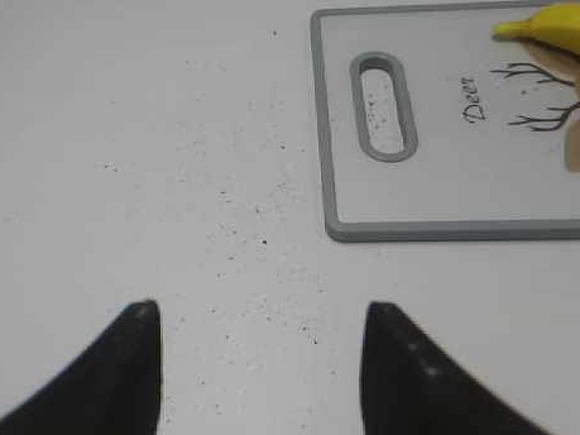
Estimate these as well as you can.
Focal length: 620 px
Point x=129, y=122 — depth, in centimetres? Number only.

45.8

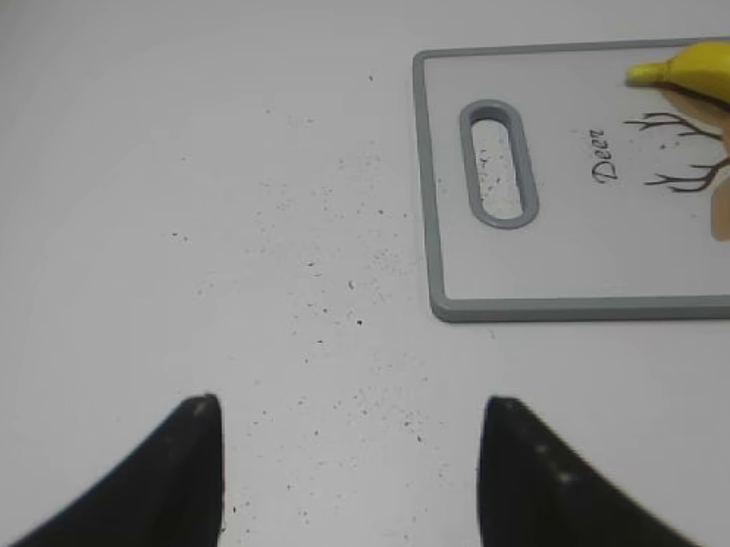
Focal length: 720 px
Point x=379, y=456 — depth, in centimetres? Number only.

34.9

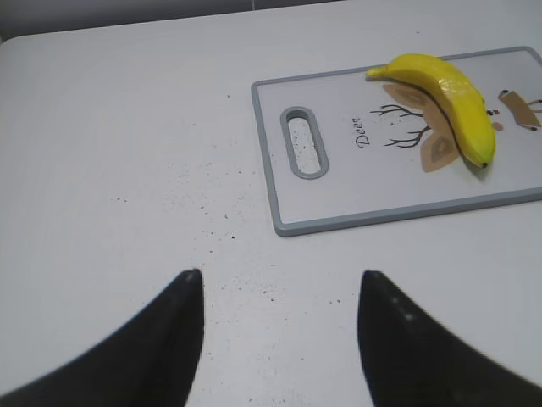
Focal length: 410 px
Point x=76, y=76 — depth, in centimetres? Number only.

55.8

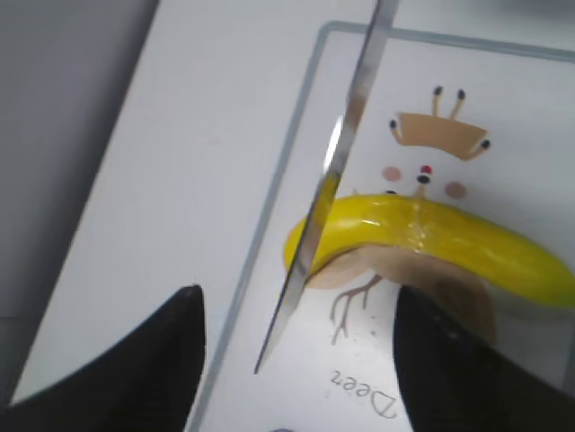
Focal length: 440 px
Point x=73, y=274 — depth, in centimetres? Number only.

42.0

